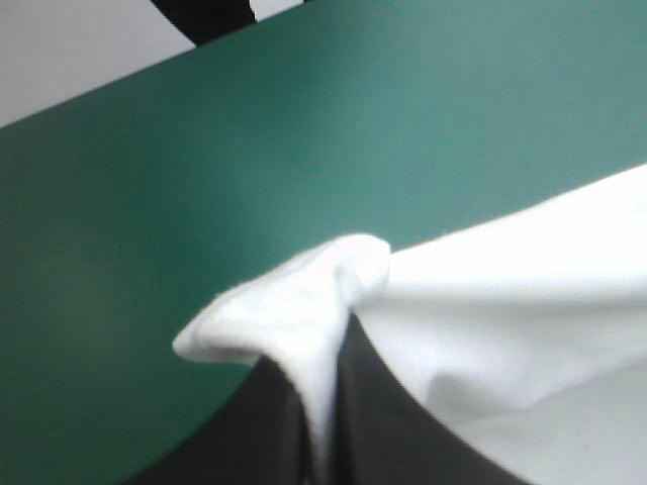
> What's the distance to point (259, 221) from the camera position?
43.5 centimetres.
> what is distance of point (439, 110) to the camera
45.8 centimetres.
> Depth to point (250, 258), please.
42.2 centimetres.
